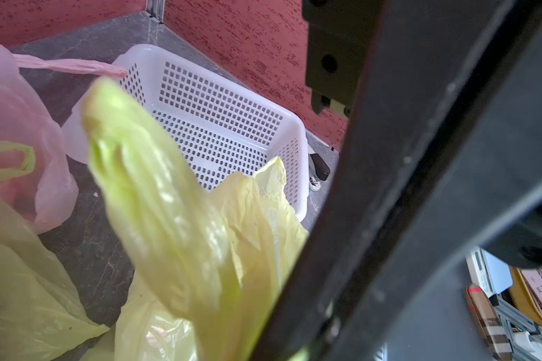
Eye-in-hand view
Q1. Test item: indicate whether the bag at column 19, row 320 is located left or right of the gripper.
1: right
2: left
A1. 2

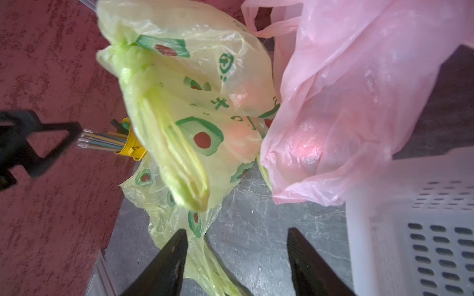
Q2. Test item: indicate whether the yellow pencil cup is located left or right of the gripper.
1: right
2: left
A2. 2

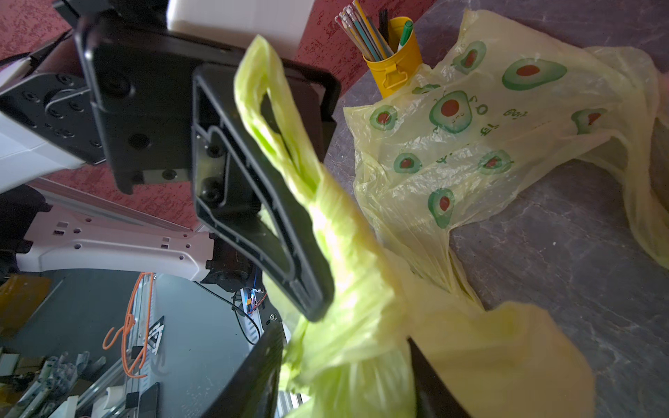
Q3. Test item: indicate whether the yellow pencil cup is located left or right of the gripper.
1: left
2: right
A3. 2

